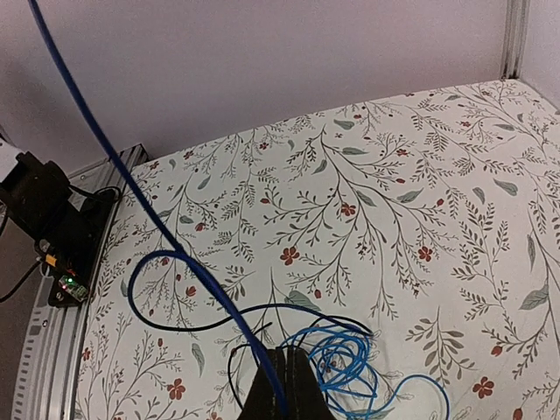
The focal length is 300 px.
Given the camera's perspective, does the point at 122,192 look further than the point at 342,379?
Yes

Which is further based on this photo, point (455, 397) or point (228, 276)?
point (228, 276)

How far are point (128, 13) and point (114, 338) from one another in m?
0.438

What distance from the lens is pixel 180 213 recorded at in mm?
357

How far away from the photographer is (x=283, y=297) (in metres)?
0.254

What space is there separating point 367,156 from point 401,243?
125 mm

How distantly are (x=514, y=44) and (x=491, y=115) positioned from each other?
0.212 m

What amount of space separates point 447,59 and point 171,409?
62.1 cm

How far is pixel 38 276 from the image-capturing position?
0.351 metres

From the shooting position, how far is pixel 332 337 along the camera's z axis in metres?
0.219

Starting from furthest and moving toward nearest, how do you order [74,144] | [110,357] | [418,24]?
[74,144] → [418,24] → [110,357]

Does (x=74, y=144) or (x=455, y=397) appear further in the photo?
(x=74, y=144)

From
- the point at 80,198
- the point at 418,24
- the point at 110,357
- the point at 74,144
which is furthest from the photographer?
the point at 74,144

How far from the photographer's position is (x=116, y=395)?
218 mm

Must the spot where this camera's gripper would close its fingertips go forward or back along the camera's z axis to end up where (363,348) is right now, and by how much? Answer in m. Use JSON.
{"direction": "forward", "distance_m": 0.113}

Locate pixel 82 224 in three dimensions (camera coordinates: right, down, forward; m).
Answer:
(-0.267, 0.022, 0.341)

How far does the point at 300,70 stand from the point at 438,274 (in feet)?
1.192

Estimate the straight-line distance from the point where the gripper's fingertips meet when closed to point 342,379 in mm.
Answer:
135

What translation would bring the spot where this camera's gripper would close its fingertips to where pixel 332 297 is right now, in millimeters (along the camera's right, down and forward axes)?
(42, 23, 149)

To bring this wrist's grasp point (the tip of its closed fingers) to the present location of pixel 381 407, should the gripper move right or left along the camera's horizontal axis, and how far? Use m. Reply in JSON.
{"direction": "right", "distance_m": 0.071}

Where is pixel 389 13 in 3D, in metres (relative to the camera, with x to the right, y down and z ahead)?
(0.167, -0.299, 0.370)

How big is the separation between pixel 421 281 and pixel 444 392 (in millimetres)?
96

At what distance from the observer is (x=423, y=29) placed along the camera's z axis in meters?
0.386

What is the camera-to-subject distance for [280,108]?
48.9cm

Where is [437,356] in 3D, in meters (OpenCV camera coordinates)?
(0.119, 0.112, 0.186)

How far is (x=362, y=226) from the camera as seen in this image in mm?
281

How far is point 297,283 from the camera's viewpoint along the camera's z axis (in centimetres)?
25.9
